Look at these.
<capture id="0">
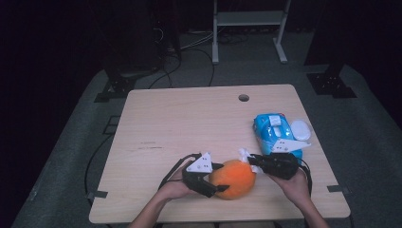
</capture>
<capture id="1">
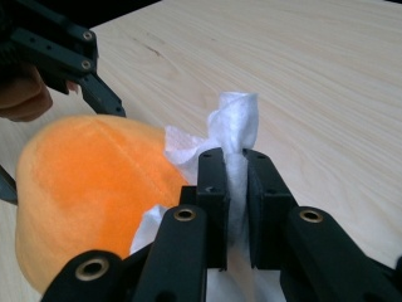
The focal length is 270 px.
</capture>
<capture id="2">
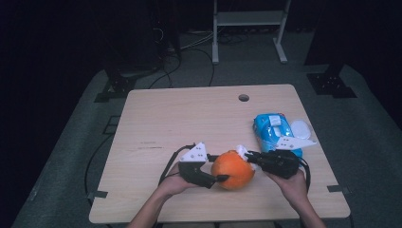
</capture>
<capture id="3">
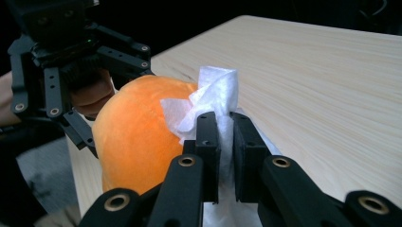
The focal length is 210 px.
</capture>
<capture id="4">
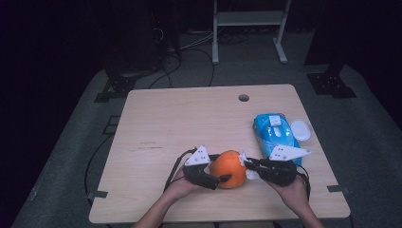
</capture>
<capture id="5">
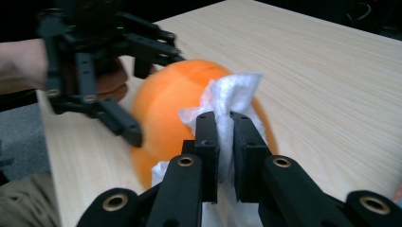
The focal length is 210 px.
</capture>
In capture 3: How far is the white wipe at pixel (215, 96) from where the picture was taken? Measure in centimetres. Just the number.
10.6
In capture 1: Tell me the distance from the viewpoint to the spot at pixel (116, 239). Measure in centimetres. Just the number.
9.6
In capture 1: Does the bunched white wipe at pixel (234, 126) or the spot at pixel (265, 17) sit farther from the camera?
spot at pixel (265, 17)
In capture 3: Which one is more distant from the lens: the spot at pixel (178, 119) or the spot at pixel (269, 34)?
spot at pixel (269, 34)
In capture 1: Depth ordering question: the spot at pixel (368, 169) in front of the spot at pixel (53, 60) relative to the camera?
No
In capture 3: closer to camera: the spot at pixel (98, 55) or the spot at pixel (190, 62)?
spot at pixel (98, 55)
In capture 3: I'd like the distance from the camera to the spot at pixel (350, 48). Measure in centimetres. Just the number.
39.0
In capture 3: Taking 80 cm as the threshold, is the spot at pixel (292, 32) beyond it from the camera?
No
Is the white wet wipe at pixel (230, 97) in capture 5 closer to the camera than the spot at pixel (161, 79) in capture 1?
Yes
